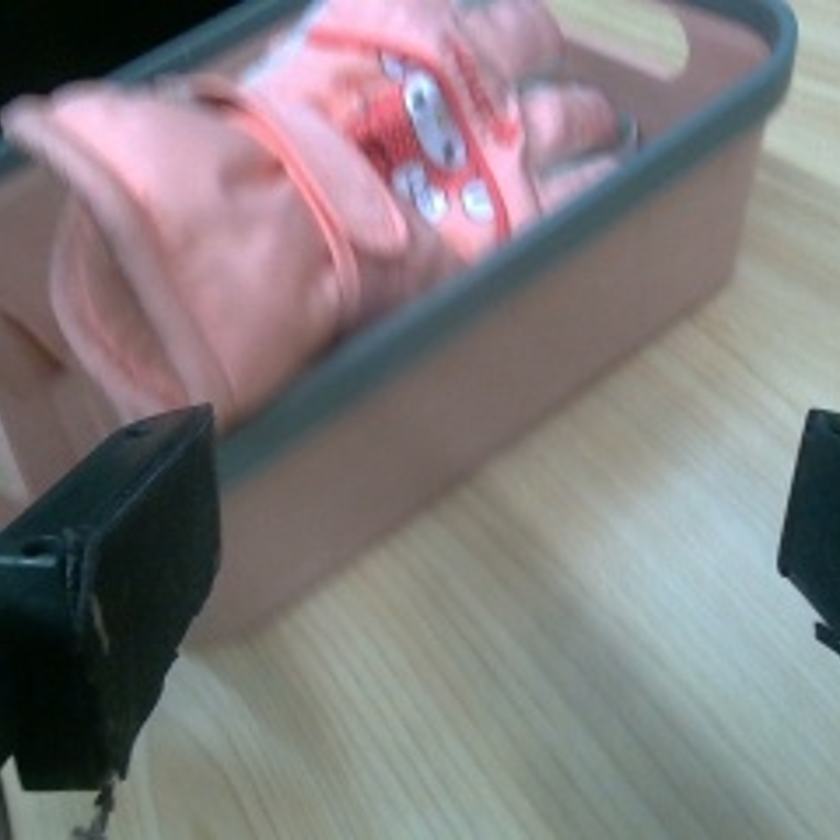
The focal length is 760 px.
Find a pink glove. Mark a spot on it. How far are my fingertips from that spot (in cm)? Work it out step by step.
Where the fingertips would meet: pixel (485, 463), depth ≈ 11.2 cm
Pink glove: pixel (239, 236), depth ≈ 16.0 cm
Ahead = object depth - fingertip depth = 16.0 - 11.2 = 4.8 cm
Right of the fingertips ≈ -4.8 cm
Down from the fingertips ≈ -4.5 cm
Straight-line distance = √(ahead² + right² + down²) = √(4.8² + (-4.8)² + (-4.5)²) = 8.1 cm
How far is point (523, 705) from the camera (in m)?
0.208
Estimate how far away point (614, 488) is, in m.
0.240
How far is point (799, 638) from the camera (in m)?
0.202
